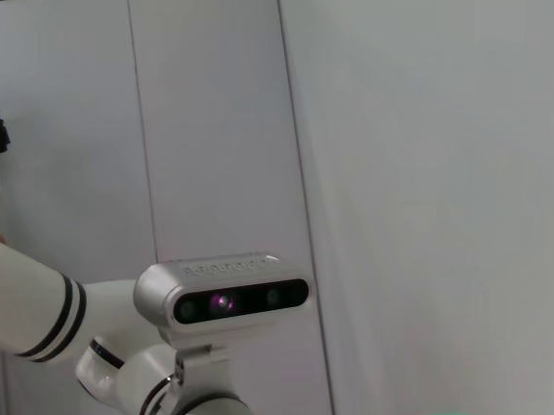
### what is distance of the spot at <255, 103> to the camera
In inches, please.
Around 38.5 inches.

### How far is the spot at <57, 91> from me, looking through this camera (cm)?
It's about 90.7 centimeters away.

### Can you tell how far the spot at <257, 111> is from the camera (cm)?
I'd say 97.7 centimeters.

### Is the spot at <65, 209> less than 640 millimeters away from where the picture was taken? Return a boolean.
false

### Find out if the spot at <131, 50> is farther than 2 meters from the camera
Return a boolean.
false

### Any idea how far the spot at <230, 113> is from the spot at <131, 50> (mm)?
~184 millimeters

